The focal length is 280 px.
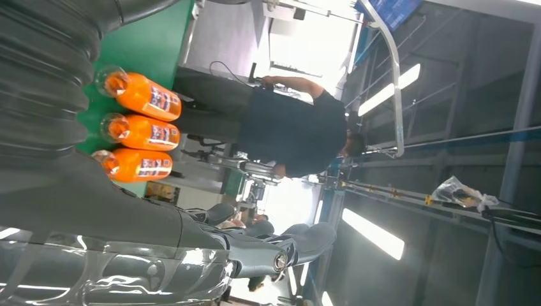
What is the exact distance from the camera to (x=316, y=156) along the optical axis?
1549 mm

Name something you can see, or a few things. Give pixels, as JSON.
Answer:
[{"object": "grey hand cover", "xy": [57, 76]}]

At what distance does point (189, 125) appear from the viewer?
147.7cm

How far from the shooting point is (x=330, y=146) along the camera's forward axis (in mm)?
1530
